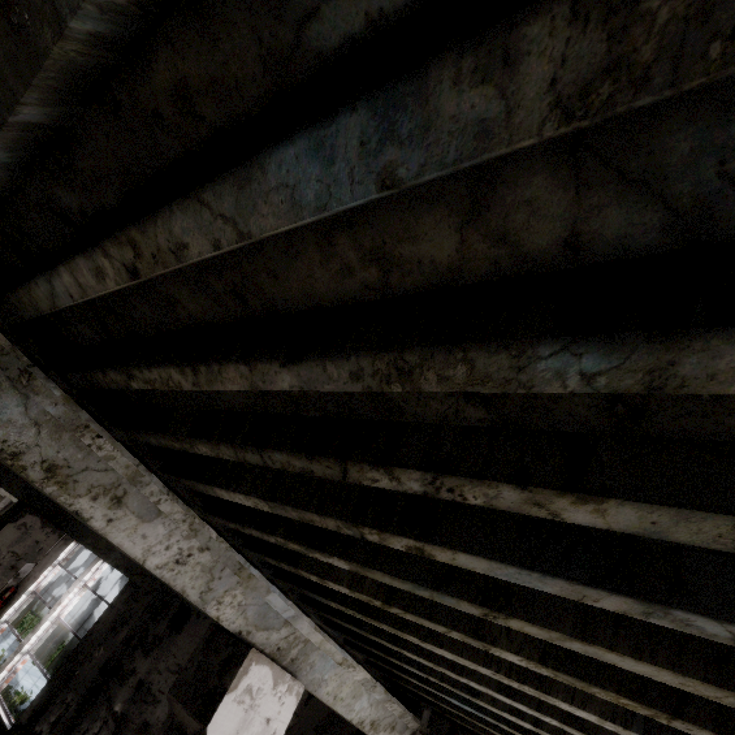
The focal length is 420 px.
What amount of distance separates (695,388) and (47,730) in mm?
10789

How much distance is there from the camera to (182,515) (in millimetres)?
2726

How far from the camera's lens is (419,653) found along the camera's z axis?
3.42m

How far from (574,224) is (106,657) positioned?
10473 mm

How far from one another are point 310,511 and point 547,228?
1.83 meters

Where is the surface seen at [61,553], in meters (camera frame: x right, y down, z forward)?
(-8.64, 5.24, 11.49)

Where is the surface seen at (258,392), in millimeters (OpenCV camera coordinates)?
(-508, 112, 1910)

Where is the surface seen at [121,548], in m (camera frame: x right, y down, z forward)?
(-1.55, 1.13, 2.57)

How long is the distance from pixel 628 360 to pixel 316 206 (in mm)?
681

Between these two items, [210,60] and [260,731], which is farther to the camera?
[260,731]

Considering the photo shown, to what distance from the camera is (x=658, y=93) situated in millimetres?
528

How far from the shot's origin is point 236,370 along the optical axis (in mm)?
1506

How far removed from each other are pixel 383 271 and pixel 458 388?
37cm

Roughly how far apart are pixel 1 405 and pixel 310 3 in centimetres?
236

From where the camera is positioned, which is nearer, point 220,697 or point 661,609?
point 661,609

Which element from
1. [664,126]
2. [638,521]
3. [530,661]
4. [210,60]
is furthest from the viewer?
[530,661]

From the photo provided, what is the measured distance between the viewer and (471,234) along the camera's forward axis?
94 cm

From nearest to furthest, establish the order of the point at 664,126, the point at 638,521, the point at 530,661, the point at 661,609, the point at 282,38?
the point at 664,126 → the point at 282,38 → the point at 638,521 → the point at 661,609 → the point at 530,661

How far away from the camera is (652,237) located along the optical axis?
791mm

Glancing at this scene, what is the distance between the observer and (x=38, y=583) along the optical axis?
11.0 metres

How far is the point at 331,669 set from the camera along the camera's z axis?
3944 mm

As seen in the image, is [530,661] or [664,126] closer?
[664,126]

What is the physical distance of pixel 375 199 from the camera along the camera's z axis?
92cm
